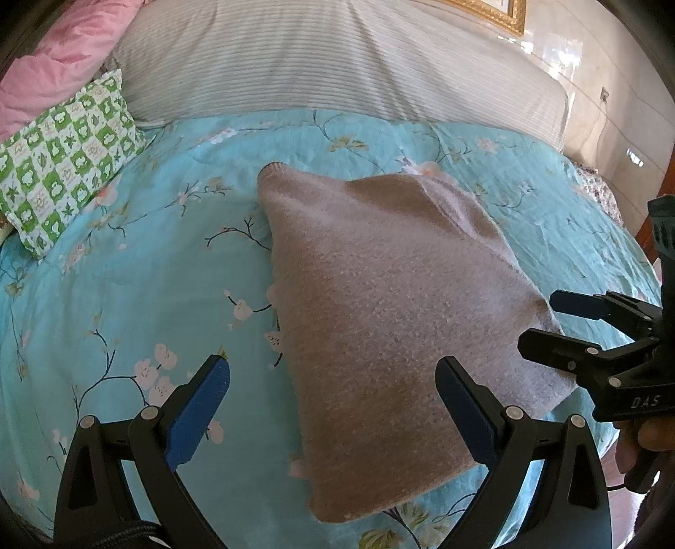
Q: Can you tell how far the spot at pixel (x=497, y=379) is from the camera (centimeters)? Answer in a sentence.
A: In this image, the depth of the spot at pixel (x=497, y=379) is roughly 14.6 cm.
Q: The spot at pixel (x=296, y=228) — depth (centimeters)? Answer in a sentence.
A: From the lens, the spot at pixel (x=296, y=228) is about 20.2 cm away.
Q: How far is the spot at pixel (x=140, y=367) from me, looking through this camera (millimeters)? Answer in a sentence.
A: The distance between the lens and the spot at pixel (x=140, y=367) is 168 mm.
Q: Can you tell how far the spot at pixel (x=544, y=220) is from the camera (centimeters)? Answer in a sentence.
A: The distance from the camera to the spot at pixel (x=544, y=220) is 34.8 cm.
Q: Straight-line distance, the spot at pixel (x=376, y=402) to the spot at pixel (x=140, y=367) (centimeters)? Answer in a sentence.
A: Going straight from the spot at pixel (x=376, y=402) to the spot at pixel (x=140, y=367) covers 19.1 cm.
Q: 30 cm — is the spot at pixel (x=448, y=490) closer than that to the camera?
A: yes
